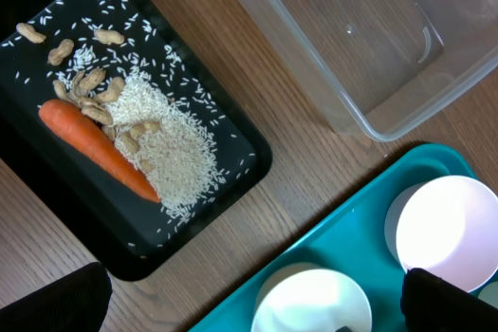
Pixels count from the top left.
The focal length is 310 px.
Tell me the gap between the fingertips and the cup near (447, 226).
12.5 inches
Is the tool tip left of the black tray near (40, 157)?
No
Tell me which way, left or right, the TCP should go for the teal tray near (343, 246).
Right
Along the line the hand is pointing, how far ahead of the fingertips does the black tray near (40, 157) lie?
8.0 inches
how far is the carrot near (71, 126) away from the gripper tips
10.2 inches
How far in front of the tool tip does the teal tray near (343, 246) sit along the tool axis, ignoring sideways offset?
7.7 inches
